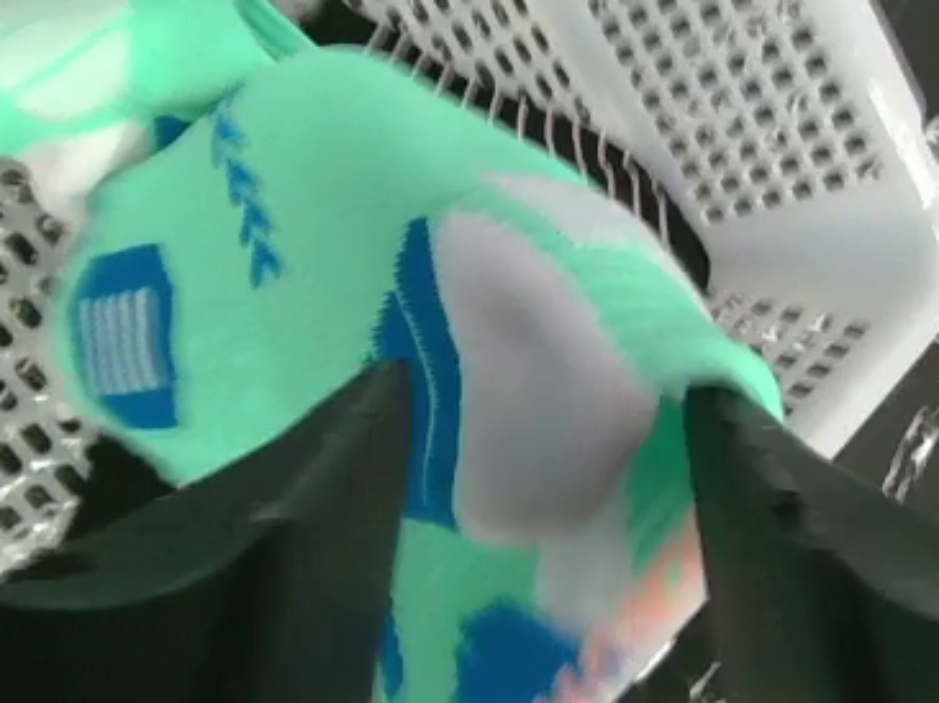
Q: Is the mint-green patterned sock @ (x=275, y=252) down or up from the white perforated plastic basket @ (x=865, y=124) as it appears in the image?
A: Down
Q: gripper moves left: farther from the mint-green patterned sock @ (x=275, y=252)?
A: No
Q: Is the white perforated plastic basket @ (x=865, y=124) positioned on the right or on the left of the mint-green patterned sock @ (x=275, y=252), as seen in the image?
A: Right
